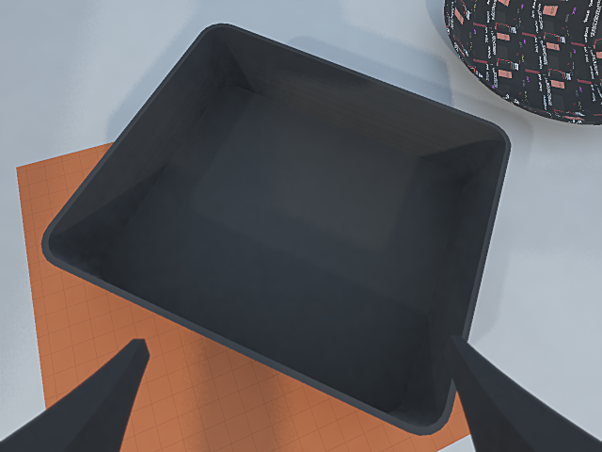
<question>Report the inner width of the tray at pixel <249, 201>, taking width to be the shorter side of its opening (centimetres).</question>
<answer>22.5 cm</answer>
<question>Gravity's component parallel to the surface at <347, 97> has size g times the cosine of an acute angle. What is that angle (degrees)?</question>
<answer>0°</answer>
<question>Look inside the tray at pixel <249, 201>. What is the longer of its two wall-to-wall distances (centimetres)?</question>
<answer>26.0 cm</answer>
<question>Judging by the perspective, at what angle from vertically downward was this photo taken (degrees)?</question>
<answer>22°</answer>
